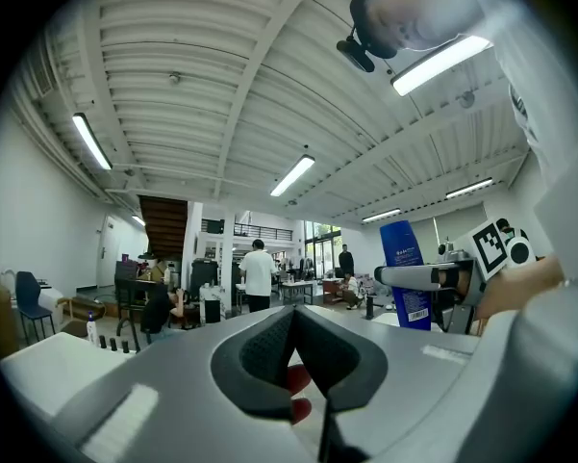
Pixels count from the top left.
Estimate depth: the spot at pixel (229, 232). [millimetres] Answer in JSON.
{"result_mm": 3216}
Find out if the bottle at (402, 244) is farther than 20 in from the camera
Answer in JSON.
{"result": false}
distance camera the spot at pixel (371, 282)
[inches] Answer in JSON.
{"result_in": 185.5}
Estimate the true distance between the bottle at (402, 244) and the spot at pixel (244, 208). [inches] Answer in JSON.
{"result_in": 142.4}
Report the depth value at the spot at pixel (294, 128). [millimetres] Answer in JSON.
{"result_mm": 1626}
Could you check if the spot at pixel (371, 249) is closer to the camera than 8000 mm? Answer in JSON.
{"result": true}
